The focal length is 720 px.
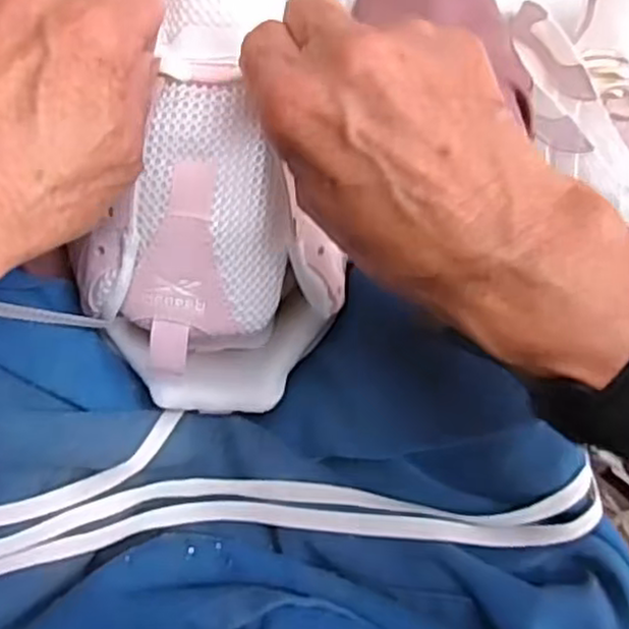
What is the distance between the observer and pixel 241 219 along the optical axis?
0.278 metres

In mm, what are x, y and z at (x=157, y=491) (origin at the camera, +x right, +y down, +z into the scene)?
(-74, 79, 338)

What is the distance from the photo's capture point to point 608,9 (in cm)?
66.5

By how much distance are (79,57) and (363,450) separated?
0.703ft

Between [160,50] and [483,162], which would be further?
[160,50]

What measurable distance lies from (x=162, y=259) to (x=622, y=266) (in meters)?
0.157

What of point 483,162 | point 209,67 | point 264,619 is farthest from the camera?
point 264,619

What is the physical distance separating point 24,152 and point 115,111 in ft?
0.102

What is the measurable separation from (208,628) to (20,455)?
0.337 ft

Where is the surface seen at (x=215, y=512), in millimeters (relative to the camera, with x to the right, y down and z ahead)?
(-49, 90, 347)

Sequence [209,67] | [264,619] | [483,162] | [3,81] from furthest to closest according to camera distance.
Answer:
[264,619] > [209,67] > [483,162] > [3,81]

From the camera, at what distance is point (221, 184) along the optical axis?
270 mm

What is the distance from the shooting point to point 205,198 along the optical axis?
0.881 ft

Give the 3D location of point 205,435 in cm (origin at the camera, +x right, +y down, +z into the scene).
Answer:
(-5.5, 5.6, 35.3)

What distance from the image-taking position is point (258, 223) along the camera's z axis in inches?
11.10

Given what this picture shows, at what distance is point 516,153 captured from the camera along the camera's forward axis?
209 millimetres

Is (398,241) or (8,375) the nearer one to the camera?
(398,241)

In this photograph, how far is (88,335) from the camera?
0.303 m

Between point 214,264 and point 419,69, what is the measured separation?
11.2 cm

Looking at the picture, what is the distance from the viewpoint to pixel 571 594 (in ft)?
1.131

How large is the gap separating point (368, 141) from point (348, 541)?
206 millimetres

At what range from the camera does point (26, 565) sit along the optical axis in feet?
1.021

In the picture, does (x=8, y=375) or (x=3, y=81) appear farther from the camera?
(x=8, y=375)
